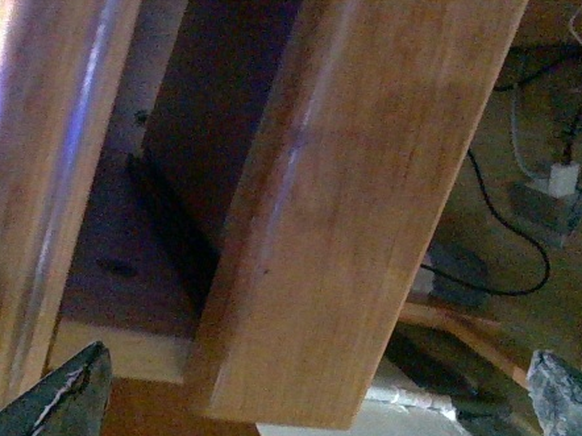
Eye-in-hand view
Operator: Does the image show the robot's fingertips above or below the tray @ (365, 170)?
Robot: below
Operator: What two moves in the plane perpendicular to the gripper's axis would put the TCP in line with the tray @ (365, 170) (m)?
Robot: 0.013 m right, 0.025 m up
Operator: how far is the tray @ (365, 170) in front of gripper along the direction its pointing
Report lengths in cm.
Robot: roughly 3.8 cm
